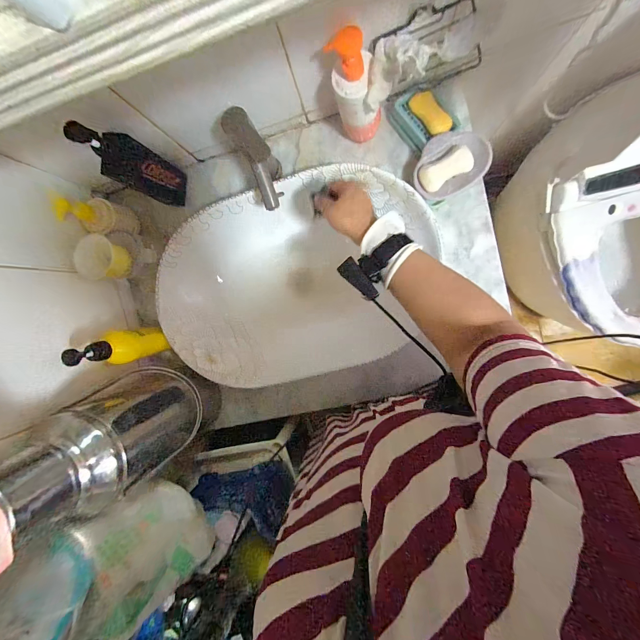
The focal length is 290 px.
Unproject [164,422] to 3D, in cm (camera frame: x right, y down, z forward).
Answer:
(-26.8, 17.7, 50.5)

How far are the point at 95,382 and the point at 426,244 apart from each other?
26.97 inches

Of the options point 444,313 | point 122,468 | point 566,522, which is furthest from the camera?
point 122,468

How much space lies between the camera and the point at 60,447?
0.376 metres

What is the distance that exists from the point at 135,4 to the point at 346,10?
37.4 centimetres

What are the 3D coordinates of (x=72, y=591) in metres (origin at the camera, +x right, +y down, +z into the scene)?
(-0.288, 0.315, 0.340)

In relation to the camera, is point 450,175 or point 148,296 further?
point 148,296

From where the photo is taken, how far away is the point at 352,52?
0.413 metres

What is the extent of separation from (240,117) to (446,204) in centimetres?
40.5

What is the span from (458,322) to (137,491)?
54.9 centimetres

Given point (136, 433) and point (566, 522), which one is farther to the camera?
point (136, 433)

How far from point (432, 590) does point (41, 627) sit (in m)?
0.415

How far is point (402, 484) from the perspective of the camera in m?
0.255

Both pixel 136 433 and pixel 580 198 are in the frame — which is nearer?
pixel 136 433

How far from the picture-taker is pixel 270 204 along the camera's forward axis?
524mm

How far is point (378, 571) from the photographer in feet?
0.706

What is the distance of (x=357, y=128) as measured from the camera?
0.546 meters

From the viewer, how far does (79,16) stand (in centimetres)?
19.0

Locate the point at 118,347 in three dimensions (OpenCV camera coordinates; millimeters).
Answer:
(-369, 50, 537)

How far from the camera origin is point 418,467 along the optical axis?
26.2 cm

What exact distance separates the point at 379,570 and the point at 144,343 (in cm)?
55.6

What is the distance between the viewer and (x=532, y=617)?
0.146 m

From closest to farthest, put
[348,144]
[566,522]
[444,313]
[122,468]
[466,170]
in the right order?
[566,522] < [444,313] < [122,468] < [466,170] < [348,144]
